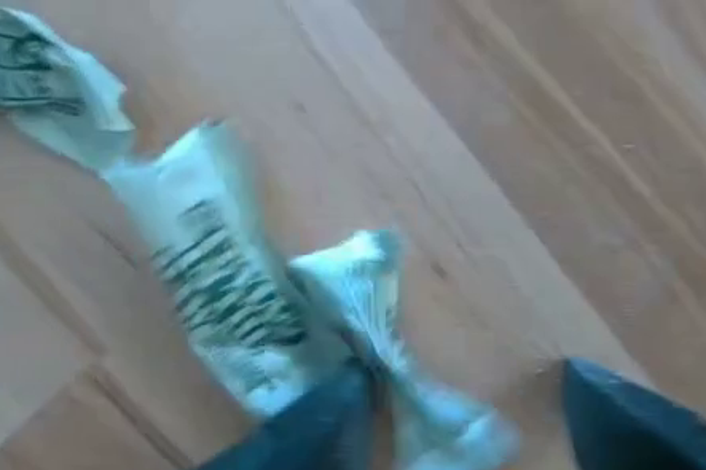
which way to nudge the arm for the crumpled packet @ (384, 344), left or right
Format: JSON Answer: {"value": "left"}
